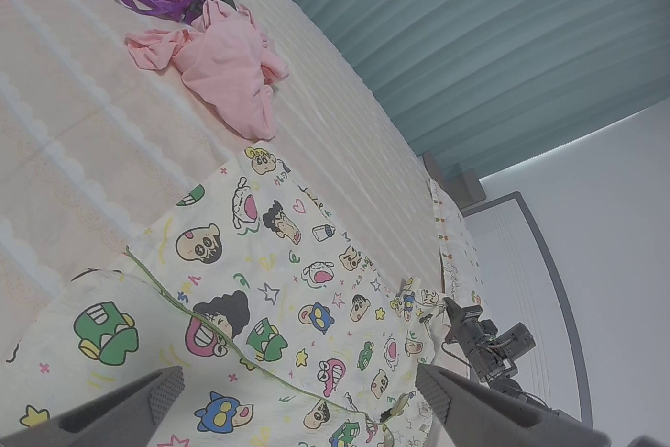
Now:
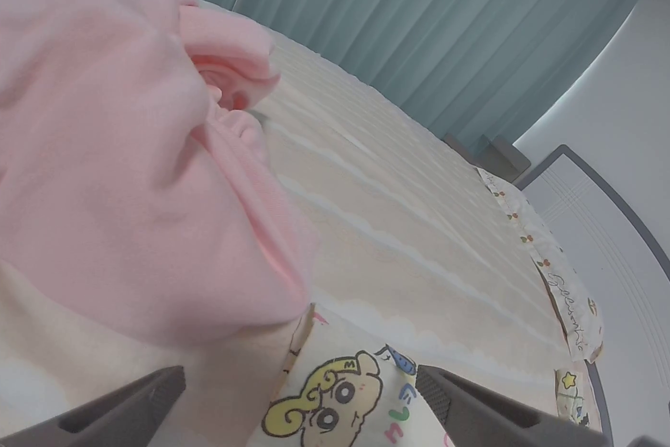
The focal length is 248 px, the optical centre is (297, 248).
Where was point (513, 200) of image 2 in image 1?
[446, 209]
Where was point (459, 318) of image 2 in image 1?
[329, 194]
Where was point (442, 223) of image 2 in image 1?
[350, 169]
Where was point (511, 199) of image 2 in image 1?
[445, 208]
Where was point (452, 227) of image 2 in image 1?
[357, 176]
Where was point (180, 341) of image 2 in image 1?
[238, 129]
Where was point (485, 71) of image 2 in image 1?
[477, 112]
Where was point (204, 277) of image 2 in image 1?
[251, 114]
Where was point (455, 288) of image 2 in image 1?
[334, 186]
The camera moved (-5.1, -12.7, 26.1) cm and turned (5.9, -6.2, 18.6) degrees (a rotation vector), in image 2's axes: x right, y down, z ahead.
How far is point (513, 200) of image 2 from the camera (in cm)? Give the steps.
Match in image 1: (446, 209)
Lens distortion: too large to triangulate
Depth by eye ≈ 68.1 cm
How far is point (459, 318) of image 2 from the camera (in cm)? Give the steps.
Match in image 1: (329, 194)
Lens distortion: too large to triangulate
Depth by eye ≈ 16.8 cm
